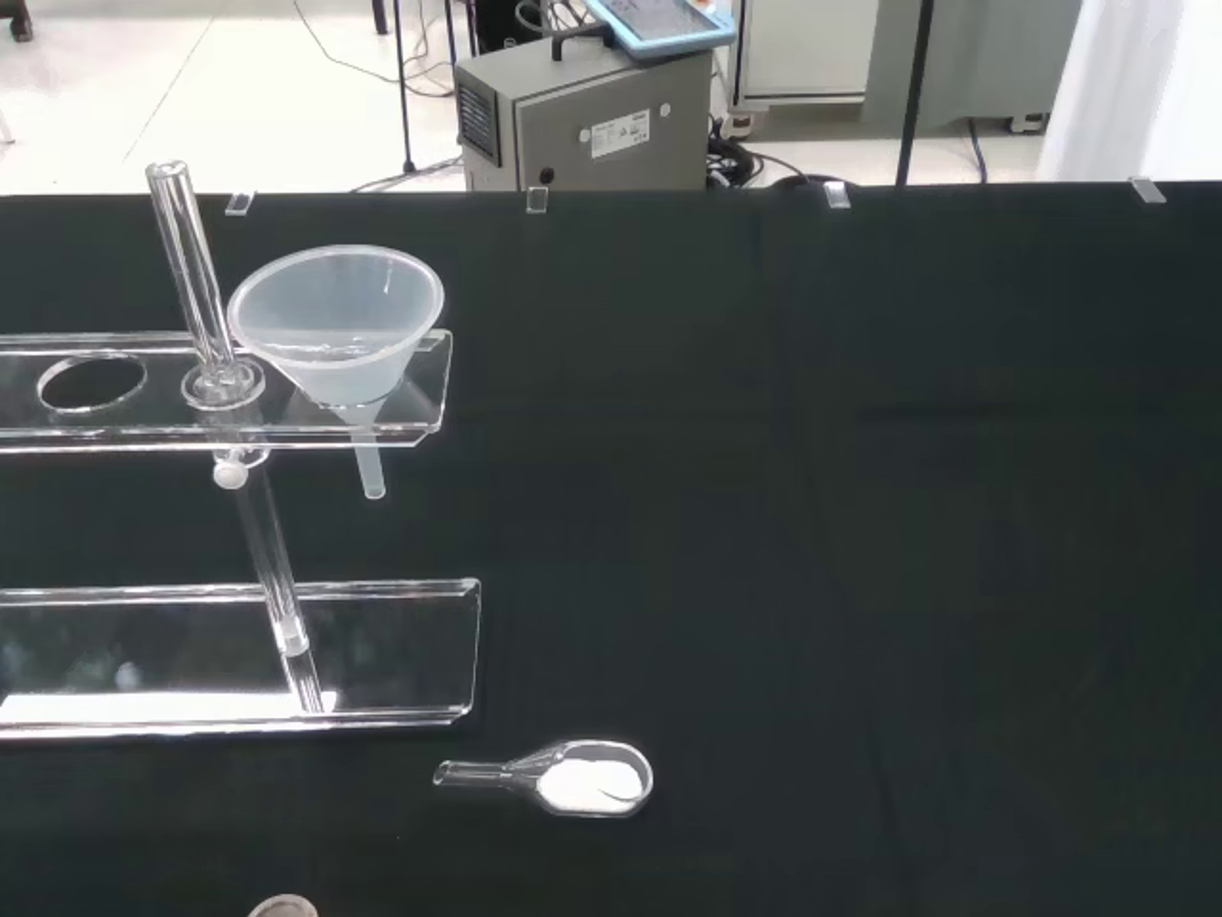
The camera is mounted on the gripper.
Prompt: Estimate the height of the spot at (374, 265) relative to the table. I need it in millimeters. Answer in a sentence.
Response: Its height is 226 millimetres.

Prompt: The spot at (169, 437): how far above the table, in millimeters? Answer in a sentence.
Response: Its height is 182 millimetres.

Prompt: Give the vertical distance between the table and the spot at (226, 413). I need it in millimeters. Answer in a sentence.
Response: It's 184 millimetres up.

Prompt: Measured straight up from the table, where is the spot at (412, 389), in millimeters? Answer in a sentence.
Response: It's 188 millimetres up.

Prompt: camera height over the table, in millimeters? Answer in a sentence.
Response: The camera is at 495 millimetres.

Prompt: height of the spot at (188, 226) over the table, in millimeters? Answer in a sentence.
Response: Its height is 262 millimetres.

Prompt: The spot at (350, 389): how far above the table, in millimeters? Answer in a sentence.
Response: It's 199 millimetres up.

